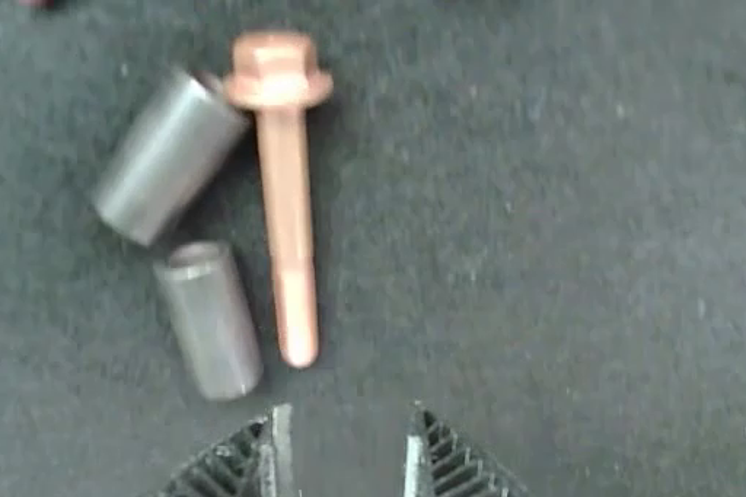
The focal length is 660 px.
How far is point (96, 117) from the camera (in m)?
0.133
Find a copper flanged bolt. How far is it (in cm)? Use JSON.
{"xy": [277, 80], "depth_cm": 11.9}
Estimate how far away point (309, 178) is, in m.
0.141
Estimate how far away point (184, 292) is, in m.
0.147
